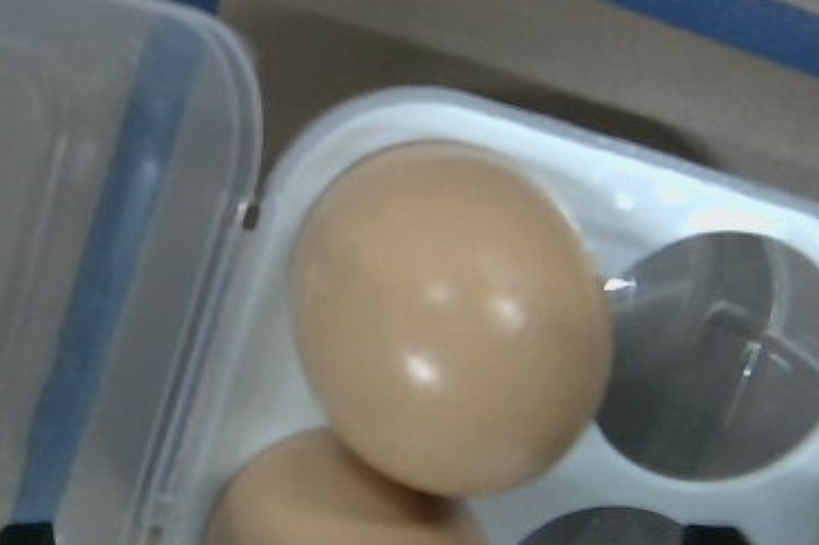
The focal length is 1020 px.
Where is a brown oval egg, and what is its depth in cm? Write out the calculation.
Location: (454, 340)
Edge pixels: (369, 159), (528, 478)
Size in pixels = sqrt((528 - 369)**2 + (478 - 159)**2) = 356 px
Actual size ~ 4.6 cm
Distance = focal length * actual size / size in pixels = 1020 * 4.6 / 356 = 13.2 cm
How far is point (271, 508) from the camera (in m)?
0.139
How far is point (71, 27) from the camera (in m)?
0.171
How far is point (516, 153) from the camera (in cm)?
14.6
